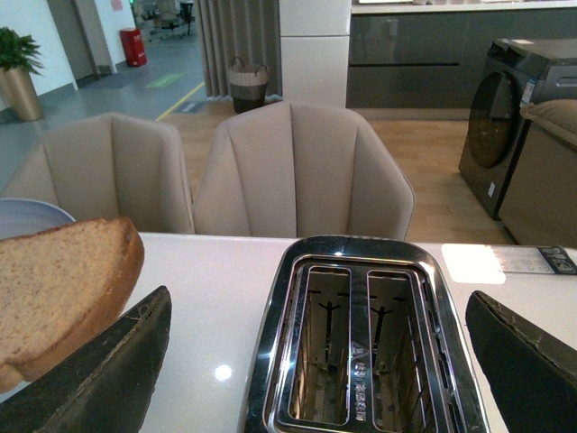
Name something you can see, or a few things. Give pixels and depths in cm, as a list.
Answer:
- toaster (360, 346): 26.2 cm

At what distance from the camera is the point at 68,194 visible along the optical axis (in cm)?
84.9

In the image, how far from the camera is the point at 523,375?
7.9cm

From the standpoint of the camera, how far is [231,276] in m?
0.626

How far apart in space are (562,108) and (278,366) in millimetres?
1828

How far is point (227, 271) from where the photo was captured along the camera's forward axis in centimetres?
63.6

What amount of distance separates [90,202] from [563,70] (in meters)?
2.035

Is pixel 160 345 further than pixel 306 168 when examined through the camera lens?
No

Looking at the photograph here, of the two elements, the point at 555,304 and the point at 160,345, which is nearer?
the point at 160,345

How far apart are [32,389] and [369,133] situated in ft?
2.816

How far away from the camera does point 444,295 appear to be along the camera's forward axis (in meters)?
0.303

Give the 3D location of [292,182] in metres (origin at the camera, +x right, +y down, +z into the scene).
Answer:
(0.011, -0.094, 0.892)

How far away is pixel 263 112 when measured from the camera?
0.851 m

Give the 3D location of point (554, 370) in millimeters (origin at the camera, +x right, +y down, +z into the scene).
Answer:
(53, 30, 71)

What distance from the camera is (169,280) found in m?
0.617

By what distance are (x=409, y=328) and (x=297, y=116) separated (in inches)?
25.84

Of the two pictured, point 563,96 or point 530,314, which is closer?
point 530,314

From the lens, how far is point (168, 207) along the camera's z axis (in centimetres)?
77.1
